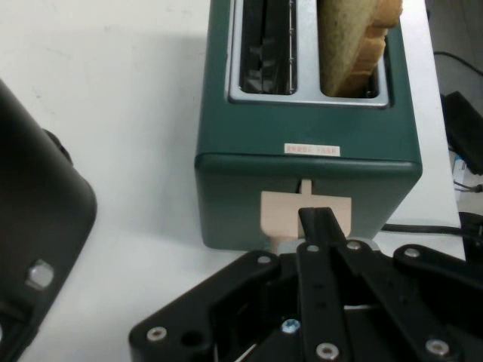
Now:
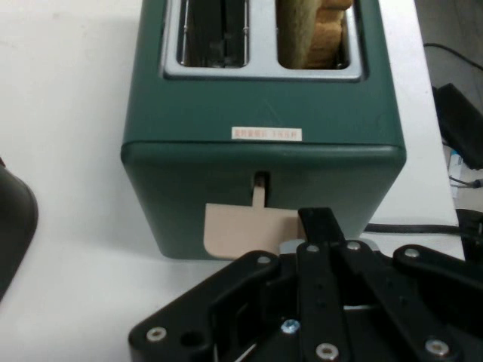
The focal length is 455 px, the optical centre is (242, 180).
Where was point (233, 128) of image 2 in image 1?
[285, 144]
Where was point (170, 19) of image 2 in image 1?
[232, 53]
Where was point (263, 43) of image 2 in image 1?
[308, 74]
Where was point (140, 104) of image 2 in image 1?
[211, 123]
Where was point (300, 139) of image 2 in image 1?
[339, 154]
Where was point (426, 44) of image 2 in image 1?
[437, 54]
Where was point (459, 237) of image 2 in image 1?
[461, 238]
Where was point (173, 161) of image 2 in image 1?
[237, 169]
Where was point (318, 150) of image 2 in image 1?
[352, 164]
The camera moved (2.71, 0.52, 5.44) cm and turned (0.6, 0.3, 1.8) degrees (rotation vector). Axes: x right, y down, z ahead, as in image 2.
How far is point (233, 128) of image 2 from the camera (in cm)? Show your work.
Same point in image 1: (285, 144)
Lens distortion: small
Corrected for the turn = (285, 144) rotated by (-0.6, -0.3, -1.8) degrees = (281, 148)
Shift in x = 281 - 233 = 48 px
Pixels from centre = 281 - 242 = 39 px
Depth = (focal length × move right - pixels from centre × move ahead) / shift = (455 × 2.71 - 39 × 5.44) / 48 = (1233.05 - 212.16) / 48 = 1020.89 / 48 = 21.3 cm
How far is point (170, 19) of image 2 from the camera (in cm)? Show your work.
Same point in image 1: (232, 53)
Lens distortion: small
Corrected for the turn = (232, 53) rotated by (-0.6, -0.3, -1.8) degrees = (226, 59)
Shift in x = 226 - 170 = 56 px
Pixels from centre = 226 - 242 = -16 px
Depth = (focal length × move right - pixels from centre × move ahead) / shift = (455 × 2.71 - (-16) × 5.44) / 56 = (1233.05 - (-87.04)) / 56 = 1320.09 / 56 = 23.6 cm
